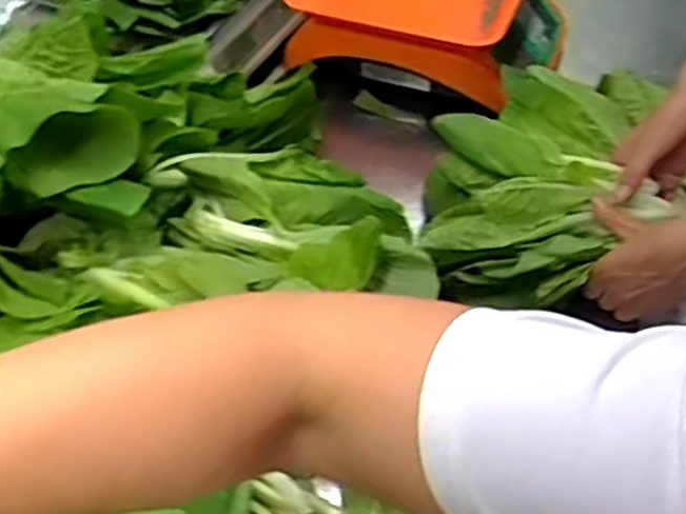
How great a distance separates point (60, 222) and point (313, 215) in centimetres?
20.0

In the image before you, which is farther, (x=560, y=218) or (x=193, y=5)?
(x=193, y=5)

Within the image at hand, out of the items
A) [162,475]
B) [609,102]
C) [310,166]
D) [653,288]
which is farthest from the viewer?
[609,102]

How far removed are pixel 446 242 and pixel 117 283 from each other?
269mm

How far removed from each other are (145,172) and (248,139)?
0.403 feet

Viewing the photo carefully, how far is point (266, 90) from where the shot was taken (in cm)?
83.6

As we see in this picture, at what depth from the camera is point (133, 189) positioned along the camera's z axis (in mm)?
579

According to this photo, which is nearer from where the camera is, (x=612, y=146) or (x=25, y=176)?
(x=25, y=176)

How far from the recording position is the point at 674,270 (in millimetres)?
630

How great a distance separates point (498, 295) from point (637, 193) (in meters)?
0.146

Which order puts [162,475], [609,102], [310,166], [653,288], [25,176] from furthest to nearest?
1. [609,102]
2. [310,166]
3. [653,288]
4. [25,176]
5. [162,475]

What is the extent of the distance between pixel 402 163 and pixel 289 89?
16.0 centimetres

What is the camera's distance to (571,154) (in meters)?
0.707

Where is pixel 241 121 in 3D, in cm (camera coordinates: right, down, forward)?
(-9.1, -12.2, 75.1)

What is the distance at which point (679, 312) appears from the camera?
0.697 m

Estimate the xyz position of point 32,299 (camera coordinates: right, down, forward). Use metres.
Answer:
(-0.205, 0.028, 0.556)

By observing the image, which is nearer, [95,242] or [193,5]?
[95,242]

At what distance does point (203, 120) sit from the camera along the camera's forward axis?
0.739 meters

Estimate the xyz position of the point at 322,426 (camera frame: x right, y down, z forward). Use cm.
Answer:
(-0.7, 6.4, 31.3)

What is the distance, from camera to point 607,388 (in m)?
0.261

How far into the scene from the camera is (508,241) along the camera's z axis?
0.692 meters

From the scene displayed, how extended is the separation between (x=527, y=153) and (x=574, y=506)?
469 millimetres

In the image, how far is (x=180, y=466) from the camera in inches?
12.05
